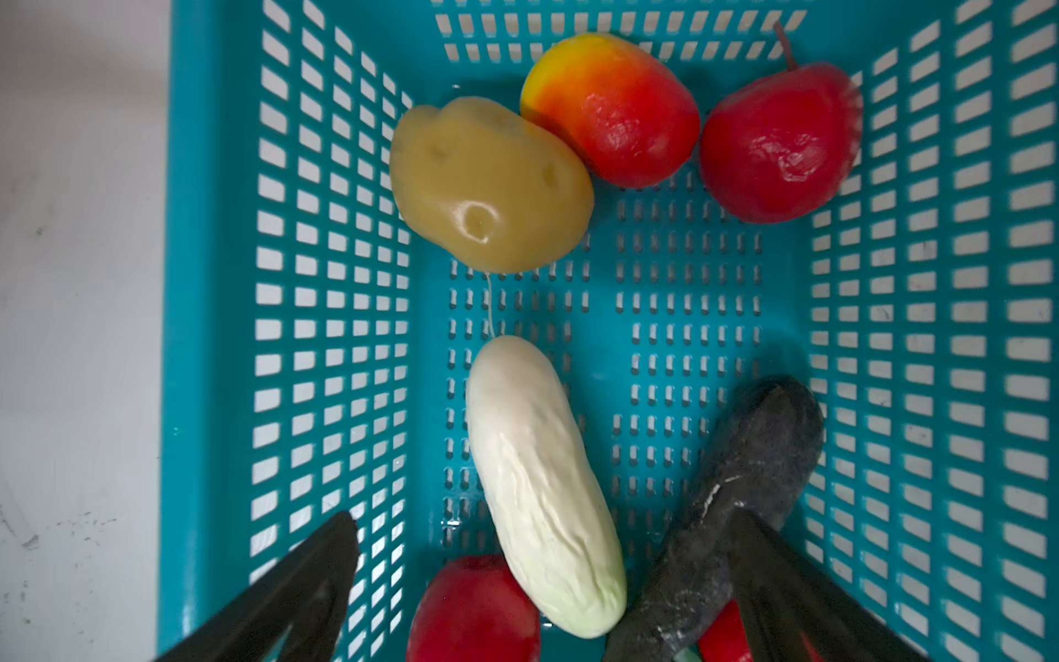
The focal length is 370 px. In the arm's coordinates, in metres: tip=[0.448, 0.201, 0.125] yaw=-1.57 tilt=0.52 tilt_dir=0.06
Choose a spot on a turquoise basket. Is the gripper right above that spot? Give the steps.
Turquoise basket: at (891, 297)
Going straight down, the gripper lands at: (543, 461)
Gap right in the image ≈ 0.138 m
Gap up in the image ≈ 0.063 m
Image right, in the arm's axes = (cos(yaw), sin(yaw)) = (cos(-1.57), sin(-1.57)) = (0.001, -1.000)
Image up, in the arm's axes = (-sin(yaw), cos(yaw)) = (1.000, 0.001)
Move = gap right * image right + gap up * image up = 0.138 * (0.001, -1.000) + 0.063 * (1.000, 0.001) = (0.063, -0.138) m
New position = tip + move = (0.448, 0.201) + (0.063, -0.138) = (0.511, 0.063) m
Length of the move = sqrt(0.063^2 + (-0.138)^2) = 0.152 m
Lined up (within 0.02 m)? 0.152 >= 0.02, so no
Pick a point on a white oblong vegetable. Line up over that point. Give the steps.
White oblong vegetable: at (556, 534)
Going straight down, the gripper lands at: (543, 461)
Gap right in the image ≈ 0.005 m
Gap up in the image ≈ -0.027 m
Image right, in the arm's axes = (cos(yaw), sin(yaw)) = (cos(-1.57), sin(-1.57)) = (0.001, -1.000)
Image up, in the arm's axes = (-sin(yaw), cos(yaw)) = (1.000, 0.001)
Move = gap right * image right + gap up * image up = 0.005 * (0.001, -1.000) + (-0.027) * (1.000, 0.001) = (-0.027, -0.005) m
New position = tip + move = (0.448, 0.201) + (-0.027, -0.005) = (0.421, 0.196) m
Length of the move = sqrt((-0.027)^2 + (-0.005)^2) = 0.027 m
Already lined up (within 0.02 m)? 0.027 >= 0.02, so no
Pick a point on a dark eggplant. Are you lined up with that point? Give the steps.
Dark eggplant: at (759, 463)
Going straight down, the gripper lands at: (543, 461)
Gap right in the image ≈ 0.093 m
Gap up in the image ≈ -0.003 m
Image right, in the arm's axes = (cos(yaw), sin(yaw)) = (cos(-1.57), sin(-1.57)) = (0.001, -1.000)
Image up, in the arm's axes = (-sin(yaw), cos(yaw)) = (1.000, 0.001)
Move = gap right * image right + gap up * image up = 0.093 * (0.001, -1.000) + (-0.003) * (1.000, 0.001) = (-0.003, -0.093) m
New position = tip + move = (0.448, 0.201) + (-0.003, -0.093) = (0.445, 0.108) m
Length of the move = sqrt((-0.003)^2 + (-0.093)^2) = 0.093 m
Lined up (within 0.02 m)? 0.093 >= 0.02, so no
